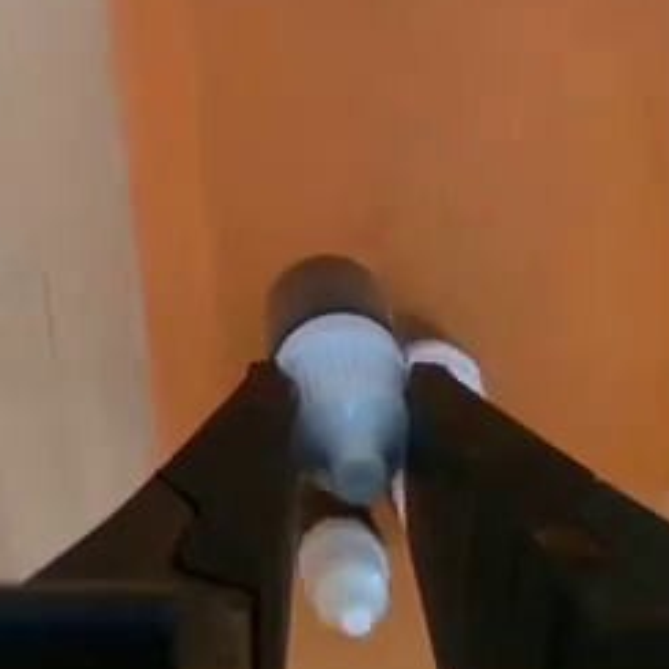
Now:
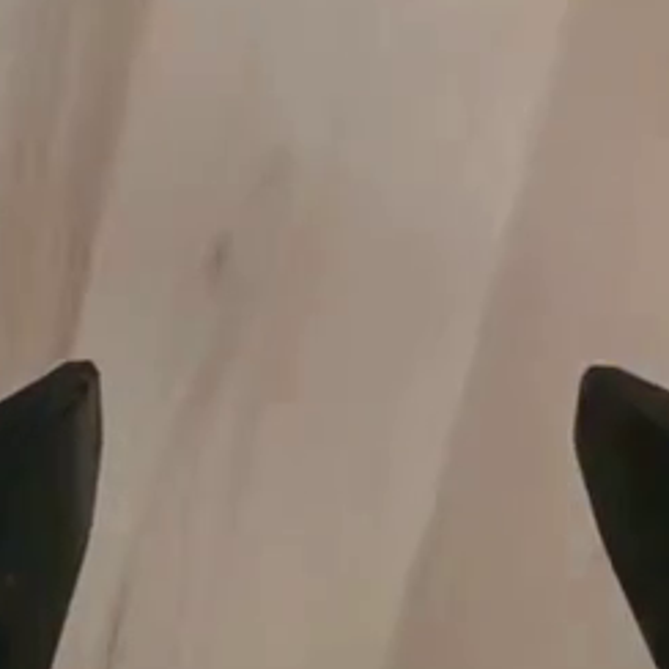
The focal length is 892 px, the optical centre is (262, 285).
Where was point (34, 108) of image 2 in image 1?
out of view
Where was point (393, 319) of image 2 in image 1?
out of view
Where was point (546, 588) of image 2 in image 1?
out of view
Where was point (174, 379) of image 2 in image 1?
out of view
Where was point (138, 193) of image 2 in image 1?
out of view
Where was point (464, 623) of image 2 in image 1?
out of view
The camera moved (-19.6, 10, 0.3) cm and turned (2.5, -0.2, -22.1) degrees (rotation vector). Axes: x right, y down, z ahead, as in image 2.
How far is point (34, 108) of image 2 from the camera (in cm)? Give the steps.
Match in image 1: out of view, so can't triangulate
Depth ≈ 20.6 cm
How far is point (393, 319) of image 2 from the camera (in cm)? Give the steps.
Match in image 1: out of view, so can't triangulate
Depth ≈ 21.0 cm
